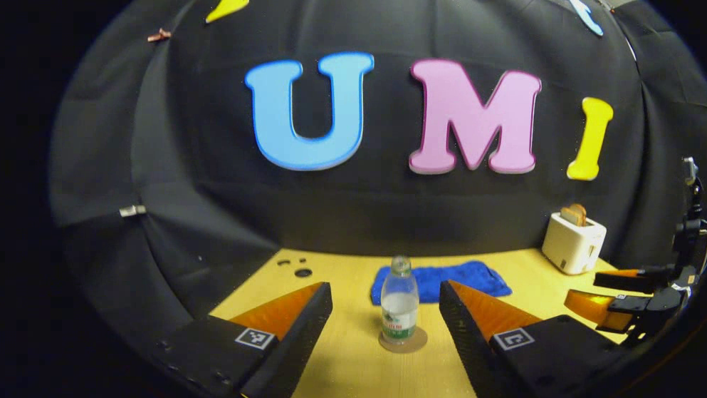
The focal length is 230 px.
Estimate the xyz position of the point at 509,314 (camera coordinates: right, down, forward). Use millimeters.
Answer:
(77, 72, 84)

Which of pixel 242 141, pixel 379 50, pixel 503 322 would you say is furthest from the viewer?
pixel 242 141

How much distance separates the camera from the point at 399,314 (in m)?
0.309

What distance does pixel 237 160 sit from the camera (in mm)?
611

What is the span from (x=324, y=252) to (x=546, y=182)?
732mm

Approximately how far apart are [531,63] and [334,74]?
21.36 inches

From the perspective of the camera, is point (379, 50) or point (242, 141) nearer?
point (379, 50)

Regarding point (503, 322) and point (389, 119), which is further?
point (389, 119)

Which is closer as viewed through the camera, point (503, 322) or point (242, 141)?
point (503, 322)

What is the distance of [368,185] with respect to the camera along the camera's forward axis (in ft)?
1.901

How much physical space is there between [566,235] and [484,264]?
278 mm

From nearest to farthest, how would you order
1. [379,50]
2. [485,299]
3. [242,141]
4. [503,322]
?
1. [503,322]
2. [485,299]
3. [379,50]
4. [242,141]

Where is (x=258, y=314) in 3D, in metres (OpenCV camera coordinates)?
(-0.053, 0.071, 0.101)

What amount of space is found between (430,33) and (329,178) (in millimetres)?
502

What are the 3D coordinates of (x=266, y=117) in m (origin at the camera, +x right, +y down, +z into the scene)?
(-0.238, -0.238, 0.541)

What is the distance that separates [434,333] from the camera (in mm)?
368

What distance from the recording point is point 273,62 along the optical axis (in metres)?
0.482

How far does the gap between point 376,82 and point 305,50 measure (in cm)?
21.8

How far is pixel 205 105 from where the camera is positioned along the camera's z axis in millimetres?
561

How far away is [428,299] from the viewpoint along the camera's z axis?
48.1cm

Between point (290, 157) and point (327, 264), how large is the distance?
1.201 feet

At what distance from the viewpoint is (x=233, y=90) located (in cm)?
53.1

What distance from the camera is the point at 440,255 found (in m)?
0.650
